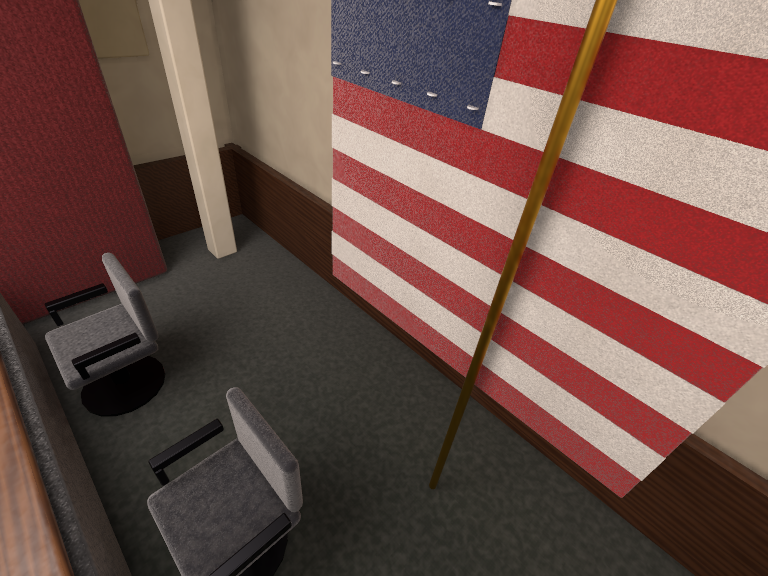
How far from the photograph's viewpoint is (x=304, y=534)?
7.740 ft

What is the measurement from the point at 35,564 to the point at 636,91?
8.512 ft

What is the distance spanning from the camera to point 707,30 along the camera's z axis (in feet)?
2.971

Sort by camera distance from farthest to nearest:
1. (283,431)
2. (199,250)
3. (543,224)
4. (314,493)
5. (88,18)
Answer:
(199,250) > (88,18) > (283,431) > (314,493) > (543,224)

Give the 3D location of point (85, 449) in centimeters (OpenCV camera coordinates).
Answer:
(-199.0, 107.7, 263.6)

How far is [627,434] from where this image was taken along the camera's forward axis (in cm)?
147.9

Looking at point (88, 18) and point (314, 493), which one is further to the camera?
point (88, 18)

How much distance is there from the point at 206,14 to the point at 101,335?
3.244 m

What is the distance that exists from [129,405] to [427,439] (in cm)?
218.9

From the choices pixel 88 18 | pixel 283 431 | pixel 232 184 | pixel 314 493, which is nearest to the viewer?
pixel 314 493

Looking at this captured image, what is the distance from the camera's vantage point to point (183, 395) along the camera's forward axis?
3.010m

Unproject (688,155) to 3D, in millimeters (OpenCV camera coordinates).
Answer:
(786, -342, 1020)

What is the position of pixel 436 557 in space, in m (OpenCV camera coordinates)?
(0.309, 1.584, 2.325)

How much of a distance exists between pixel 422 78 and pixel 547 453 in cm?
261.5

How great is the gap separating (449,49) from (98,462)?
311.2 cm

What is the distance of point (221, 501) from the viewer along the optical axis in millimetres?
1981

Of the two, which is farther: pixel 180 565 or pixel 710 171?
pixel 180 565

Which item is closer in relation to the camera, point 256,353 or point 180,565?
point 180,565

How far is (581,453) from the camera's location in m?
1.681

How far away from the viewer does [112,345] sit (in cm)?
244.7

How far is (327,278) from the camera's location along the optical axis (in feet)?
13.671

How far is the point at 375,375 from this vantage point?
3307 millimetres

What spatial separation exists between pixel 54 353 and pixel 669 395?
3.361 m
